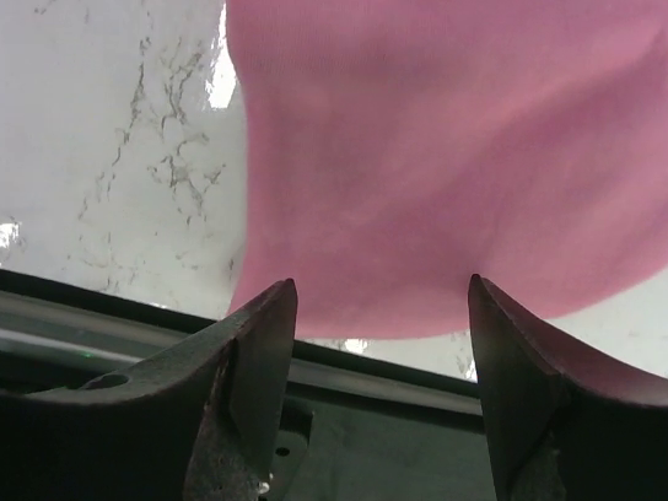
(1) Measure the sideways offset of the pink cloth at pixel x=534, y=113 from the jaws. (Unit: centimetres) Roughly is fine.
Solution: Right by 5 centimetres.
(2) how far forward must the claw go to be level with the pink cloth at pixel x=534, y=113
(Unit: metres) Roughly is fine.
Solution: About 0.04 metres.
